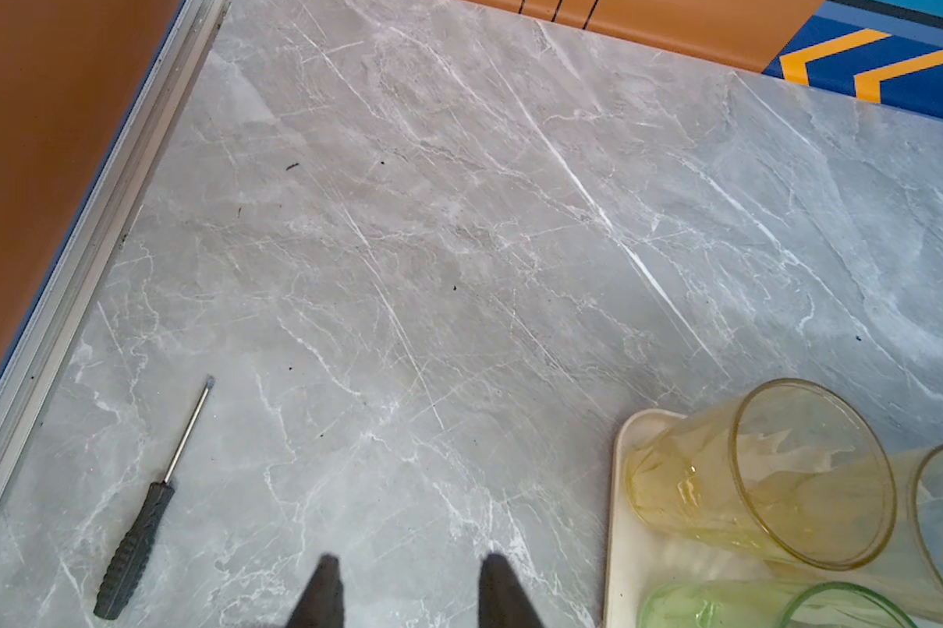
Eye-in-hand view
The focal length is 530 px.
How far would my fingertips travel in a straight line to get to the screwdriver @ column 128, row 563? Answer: 303 millimetres.
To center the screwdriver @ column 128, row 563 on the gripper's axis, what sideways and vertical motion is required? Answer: Left 171 millimetres, down 196 millimetres.
